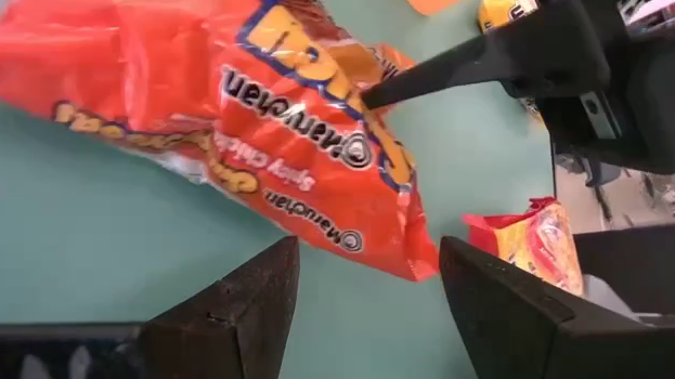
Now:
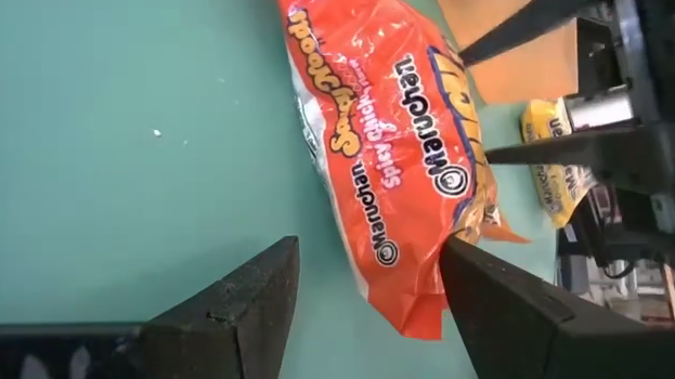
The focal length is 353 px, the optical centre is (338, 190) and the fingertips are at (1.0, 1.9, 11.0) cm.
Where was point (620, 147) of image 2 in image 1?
[530, 41]
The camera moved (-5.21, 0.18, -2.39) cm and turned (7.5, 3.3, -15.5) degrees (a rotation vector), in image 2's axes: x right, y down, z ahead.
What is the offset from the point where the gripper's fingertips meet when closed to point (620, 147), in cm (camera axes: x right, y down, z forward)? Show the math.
Match in image 1: (530, 41)
Lens distortion: small
With the camera's turn undone = (530, 41) rotated by (-7.5, -3.3, 15.5) degrees = (523, 145)
Shift in x = 523 - 620 = -97 px
Pixels from centre = 523 - 338 = 185 px
Depth = (focal length × move right - pixels from centre × move ahead) / shift = (353 × (-5.21) - 185 × (-2.39)) / (-97) = (-1839.13 - (-442.15)) / (-97) = -1396.98 / (-97) = 14.4 cm
Right of the camera ≈ 11.7 cm
Down from the camera ≈ -1.8 cm
Offset = (right, down, depth) - fingertips = (11.7, -1.8, 14.4) - (1.0, 1.9, 11.0) = (10.7, -3.7, 3.4) cm
Is that point where the fingertips would close? no
